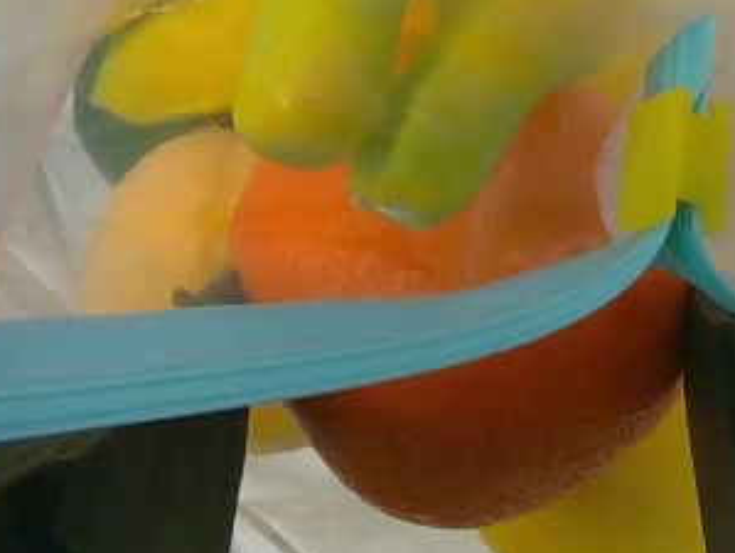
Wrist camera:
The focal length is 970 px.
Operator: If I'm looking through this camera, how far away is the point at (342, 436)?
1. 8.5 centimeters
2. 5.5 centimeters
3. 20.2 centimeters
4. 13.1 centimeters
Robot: 4
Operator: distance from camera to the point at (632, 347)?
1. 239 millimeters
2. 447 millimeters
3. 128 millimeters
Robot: 3
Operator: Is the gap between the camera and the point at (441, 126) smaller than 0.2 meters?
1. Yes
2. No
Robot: 1
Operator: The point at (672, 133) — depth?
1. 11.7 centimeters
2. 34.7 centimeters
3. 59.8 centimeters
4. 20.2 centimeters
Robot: 1
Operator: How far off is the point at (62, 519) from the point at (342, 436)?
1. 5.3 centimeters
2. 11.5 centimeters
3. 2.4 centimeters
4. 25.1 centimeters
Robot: 1
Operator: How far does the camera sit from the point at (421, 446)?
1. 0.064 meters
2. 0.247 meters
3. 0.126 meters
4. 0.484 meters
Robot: 3
